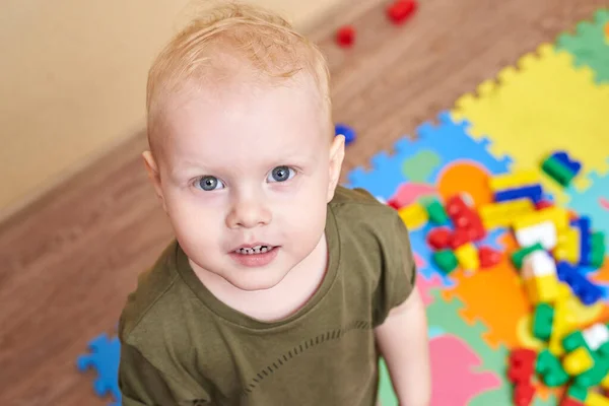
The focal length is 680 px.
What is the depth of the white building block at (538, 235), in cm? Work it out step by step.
Edge pixels: (514, 234), (557, 234)
Real span ≈ 7.9 cm
Span in pixels = 557 - 514 = 43 px
Distance from the camera = focal length · real span / span in pixels = 680 · 7.9 / 43 = 124.9 cm
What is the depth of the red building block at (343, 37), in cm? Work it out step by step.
Edge pixels: (345, 25), (345, 47)
Real span ≈ 5.4 cm
Span in pixels = 47 - 25 = 22 px
Distance from the camera = focal length · real span / span in pixels = 680 · 5.4 / 22 = 166.9 cm
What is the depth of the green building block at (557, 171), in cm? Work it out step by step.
Edge pixels: (544, 160), (570, 181)
Real span ≈ 6.8 cm
Span in pixels = √((570 - 544)² + (181 - 160)²) = 33 px
Distance from the camera = focal length · real span / span in pixels = 680 · 6.8 / 33 = 140.1 cm
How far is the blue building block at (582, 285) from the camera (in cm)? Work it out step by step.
Edge pixels: (558, 262), (597, 301)
Real span ≈ 9.8 cm
Span in pixels = √((597 - 558)² + (301 - 262)²) = 55 px
Distance from the camera = focal length · real span / span in pixels = 680 · 9.8 / 55 = 121.2 cm
